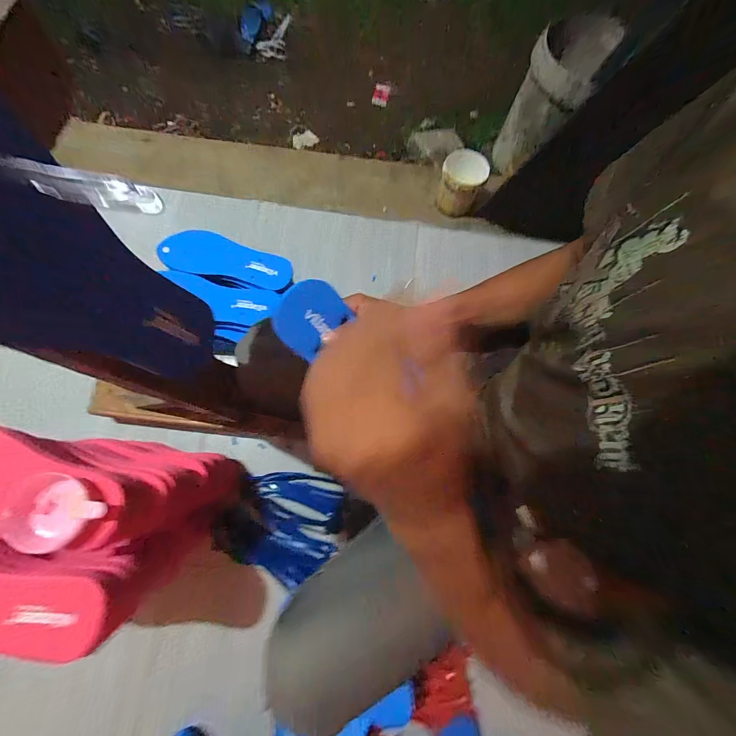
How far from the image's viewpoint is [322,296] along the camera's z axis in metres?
0.324

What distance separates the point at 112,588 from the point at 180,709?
83.8 centimetres

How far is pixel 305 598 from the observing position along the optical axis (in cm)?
31.5

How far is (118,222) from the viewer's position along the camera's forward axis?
680mm

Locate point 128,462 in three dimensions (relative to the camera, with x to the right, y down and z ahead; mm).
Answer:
(-328, 129, 436)

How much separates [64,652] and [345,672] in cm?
28.0

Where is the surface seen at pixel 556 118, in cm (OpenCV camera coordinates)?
(57.4, -76.2, 97.0)

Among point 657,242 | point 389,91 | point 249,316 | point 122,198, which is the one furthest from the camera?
point 389,91

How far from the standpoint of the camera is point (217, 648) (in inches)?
38.30

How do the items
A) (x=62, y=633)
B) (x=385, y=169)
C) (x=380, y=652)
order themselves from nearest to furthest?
(x=380, y=652)
(x=62, y=633)
(x=385, y=169)

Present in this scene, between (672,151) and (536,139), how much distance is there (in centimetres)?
107.0

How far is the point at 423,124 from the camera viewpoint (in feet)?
4.172

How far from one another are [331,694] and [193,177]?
3.960ft

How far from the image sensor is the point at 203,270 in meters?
0.595

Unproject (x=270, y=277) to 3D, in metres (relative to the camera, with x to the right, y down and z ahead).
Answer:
(-0.184, -0.171, 0.601)

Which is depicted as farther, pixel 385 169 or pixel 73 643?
pixel 385 169

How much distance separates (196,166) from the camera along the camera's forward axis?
95.3 cm

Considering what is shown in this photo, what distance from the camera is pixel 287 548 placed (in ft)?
1.943

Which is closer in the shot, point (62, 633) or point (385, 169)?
point (62, 633)

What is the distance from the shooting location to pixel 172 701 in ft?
2.706

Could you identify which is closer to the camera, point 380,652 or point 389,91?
point 380,652

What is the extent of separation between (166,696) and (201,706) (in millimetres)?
97

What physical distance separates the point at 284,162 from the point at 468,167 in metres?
0.524
